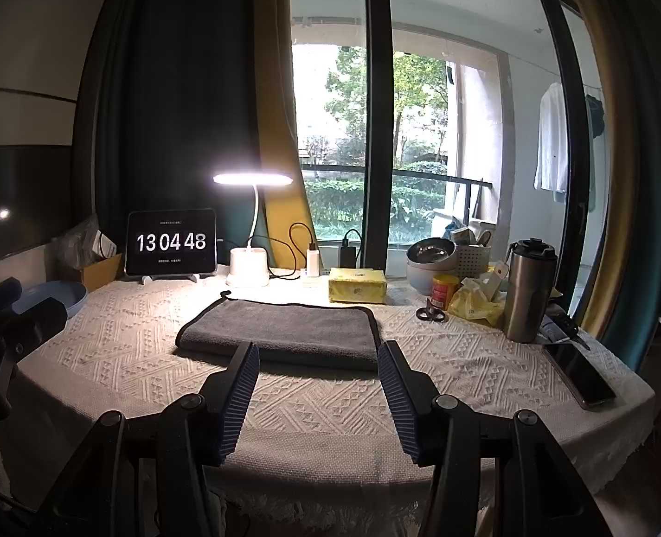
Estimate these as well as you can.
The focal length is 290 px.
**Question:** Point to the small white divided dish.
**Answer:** No small white divided dish in this image

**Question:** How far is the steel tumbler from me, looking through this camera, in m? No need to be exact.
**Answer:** About 0.4 metres

